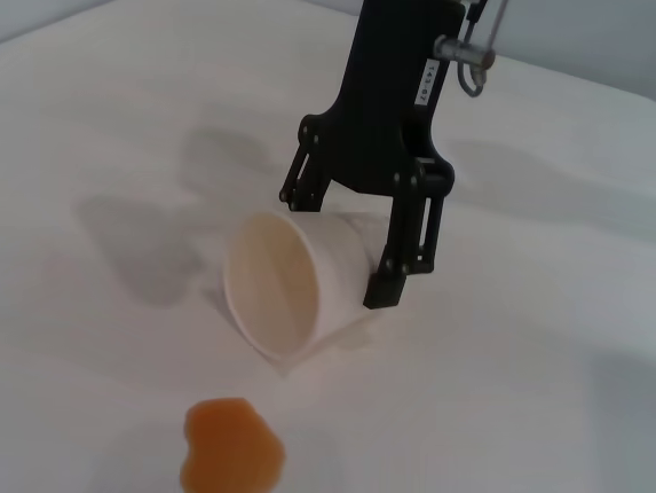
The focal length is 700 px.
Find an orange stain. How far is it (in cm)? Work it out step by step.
Location: (229, 447)
Edge pixels: (188, 445), (283, 445)
Size in the image = 283 - 188 = 95 px
Actual size: about 4.2 cm
Distance from the camera = focal length * actual size / size in the image = 700 * 4.2 / 95 = 30.9 cm
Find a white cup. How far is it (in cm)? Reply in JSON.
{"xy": [291, 287], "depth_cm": 35.8}
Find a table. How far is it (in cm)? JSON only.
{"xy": [61, 322], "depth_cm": 34.9}
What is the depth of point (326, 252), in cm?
33.5
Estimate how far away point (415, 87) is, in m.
0.323
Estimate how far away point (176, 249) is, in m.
0.415
